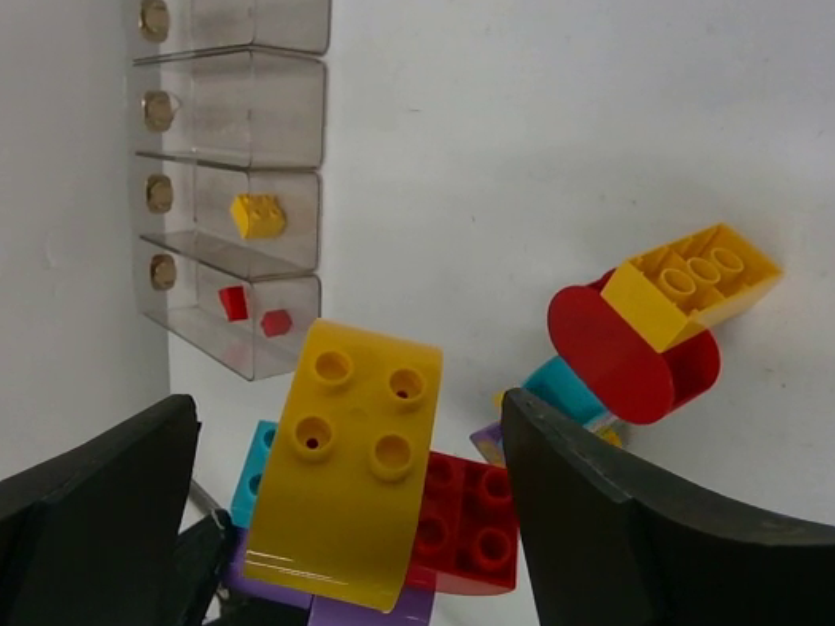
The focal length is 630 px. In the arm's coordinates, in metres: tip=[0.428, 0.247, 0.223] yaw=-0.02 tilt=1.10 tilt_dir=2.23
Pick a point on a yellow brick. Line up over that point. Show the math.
Yellow brick: pixel (345, 461)
Where the gripper would land: (633, 346)
Offset right in the picture ≈ 0.019 m, ignoring height (the point only appears left of the landing spot because of the viewpoint)
Offset up in the picture ≈ -0.007 m
Picture right, in the arm's axes = (cos(yaw), sin(yaw)) = (cos(-0.02), sin(-0.02)) = (1.000, -0.020)
Picture up, in the arm's axes = (-sin(yaw), cos(yaw)) = (0.020, 1.000)
Move = offset right * picture right + offset up * picture up = 0.019 * (1.000, -0.020) + (-0.007) * (0.020, 1.000) = (0.019, -0.007) m
Goal = tip + move = (0.428, 0.247) + (0.019, -0.007) = (0.447, 0.240) m
Length of the move = sqrt(0.019^2 + (-0.007)^2) = 0.02025 m
Lined up already (within 0.02 m)? 0.02025 >= 0.02, so no
